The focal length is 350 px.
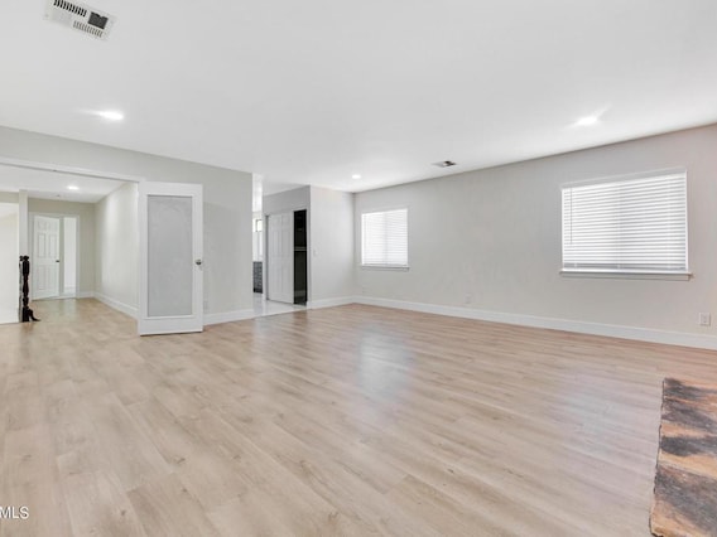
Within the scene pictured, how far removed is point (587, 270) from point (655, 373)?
6.13 ft

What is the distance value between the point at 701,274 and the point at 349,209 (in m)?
5.55

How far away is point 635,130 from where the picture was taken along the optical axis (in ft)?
13.3

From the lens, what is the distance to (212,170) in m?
5.34

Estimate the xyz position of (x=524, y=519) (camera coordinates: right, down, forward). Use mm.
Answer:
(635, 969, 1377)

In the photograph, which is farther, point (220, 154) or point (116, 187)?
point (116, 187)

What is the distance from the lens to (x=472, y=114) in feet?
11.6

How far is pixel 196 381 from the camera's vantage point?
2843 millimetres

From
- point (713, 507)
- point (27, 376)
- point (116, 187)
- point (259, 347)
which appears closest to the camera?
point (713, 507)

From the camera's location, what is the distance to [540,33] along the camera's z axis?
2.27 metres

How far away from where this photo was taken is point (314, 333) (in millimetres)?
4675

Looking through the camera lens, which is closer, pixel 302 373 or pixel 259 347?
pixel 302 373

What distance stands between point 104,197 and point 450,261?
747 cm

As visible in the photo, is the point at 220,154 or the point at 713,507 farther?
the point at 220,154

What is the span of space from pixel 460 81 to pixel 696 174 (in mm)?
3155

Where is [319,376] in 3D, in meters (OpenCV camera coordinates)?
(-0.34, 0.93, 3.00)

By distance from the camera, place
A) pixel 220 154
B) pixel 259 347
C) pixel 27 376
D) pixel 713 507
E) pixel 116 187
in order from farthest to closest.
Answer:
pixel 116 187 → pixel 220 154 → pixel 259 347 → pixel 27 376 → pixel 713 507

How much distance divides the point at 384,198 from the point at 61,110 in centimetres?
521

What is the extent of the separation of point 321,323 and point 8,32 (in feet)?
14.3

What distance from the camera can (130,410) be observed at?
7.47 ft

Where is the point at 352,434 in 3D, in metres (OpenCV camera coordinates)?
(-0.04, 0.96, 2.02)

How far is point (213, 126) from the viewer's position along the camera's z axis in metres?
3.72

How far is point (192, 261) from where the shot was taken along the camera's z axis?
473 cm
